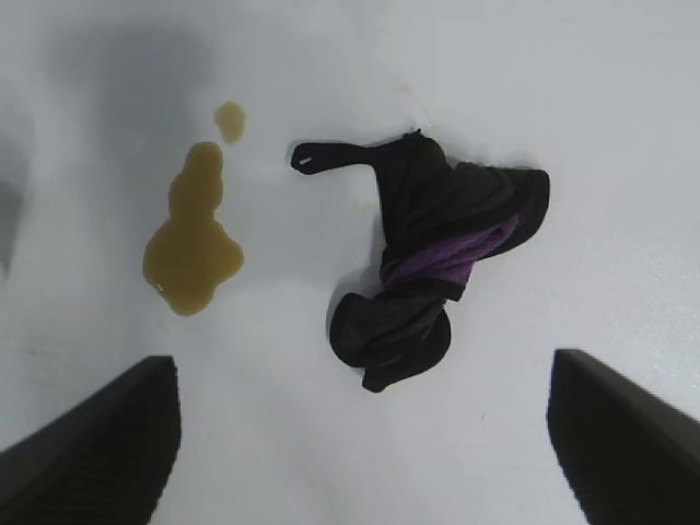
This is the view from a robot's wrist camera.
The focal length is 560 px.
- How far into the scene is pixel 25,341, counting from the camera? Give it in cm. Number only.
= 30.8
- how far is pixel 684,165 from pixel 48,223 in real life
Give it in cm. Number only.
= 32.6
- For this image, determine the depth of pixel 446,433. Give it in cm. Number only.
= 28.1
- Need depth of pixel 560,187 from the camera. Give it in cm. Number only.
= 27.4
